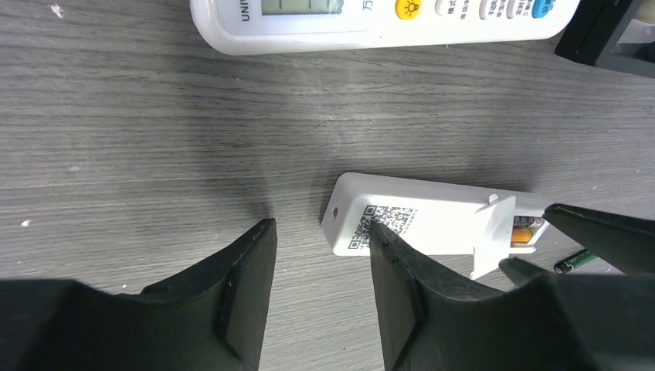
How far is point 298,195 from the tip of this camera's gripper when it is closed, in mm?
18

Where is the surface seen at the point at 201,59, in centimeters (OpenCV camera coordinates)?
(-4.0, -4.0, 10.6)

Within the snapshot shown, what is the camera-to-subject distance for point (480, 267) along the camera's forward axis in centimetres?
19.8

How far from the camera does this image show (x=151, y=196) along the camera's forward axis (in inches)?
4.95

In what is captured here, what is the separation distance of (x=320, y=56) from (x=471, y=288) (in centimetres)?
9.0

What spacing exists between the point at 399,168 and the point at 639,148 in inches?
8.04

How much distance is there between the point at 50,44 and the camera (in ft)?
0.296

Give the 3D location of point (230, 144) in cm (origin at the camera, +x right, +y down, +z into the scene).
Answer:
(-3.6, -1.6, 12.5)

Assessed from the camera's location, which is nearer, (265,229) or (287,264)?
(265,229)

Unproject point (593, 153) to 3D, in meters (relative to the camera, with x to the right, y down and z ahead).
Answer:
(0.176, -0.022, 0.219)

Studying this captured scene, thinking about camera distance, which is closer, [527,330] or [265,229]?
[527,330]

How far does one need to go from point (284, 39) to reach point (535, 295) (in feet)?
0.269

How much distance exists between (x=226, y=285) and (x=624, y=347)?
0.070m

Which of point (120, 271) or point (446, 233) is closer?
point (120, 271)

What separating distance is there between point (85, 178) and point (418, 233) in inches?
5.48

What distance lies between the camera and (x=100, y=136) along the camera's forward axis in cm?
10.8

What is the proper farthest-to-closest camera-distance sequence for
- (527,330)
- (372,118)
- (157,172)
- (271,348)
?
(271,348), (372,118), (157,172), (527,330)

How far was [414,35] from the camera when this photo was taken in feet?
0.337

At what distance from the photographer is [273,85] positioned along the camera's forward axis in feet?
0.390

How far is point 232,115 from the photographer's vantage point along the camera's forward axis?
11.9cm

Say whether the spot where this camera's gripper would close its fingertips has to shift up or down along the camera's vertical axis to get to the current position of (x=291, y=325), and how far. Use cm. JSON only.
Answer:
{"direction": "down", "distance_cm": 6.7}

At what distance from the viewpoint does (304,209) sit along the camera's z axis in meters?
0.156

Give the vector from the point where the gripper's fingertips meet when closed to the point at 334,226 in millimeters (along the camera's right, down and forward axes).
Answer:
(6, 0, 2)

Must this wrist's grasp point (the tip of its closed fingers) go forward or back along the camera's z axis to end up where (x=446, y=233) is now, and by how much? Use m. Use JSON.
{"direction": "forward", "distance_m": 0.022}

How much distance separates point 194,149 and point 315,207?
6.1 cm

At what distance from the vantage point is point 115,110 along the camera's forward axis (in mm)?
105

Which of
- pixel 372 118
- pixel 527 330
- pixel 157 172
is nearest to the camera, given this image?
pixel 527 330
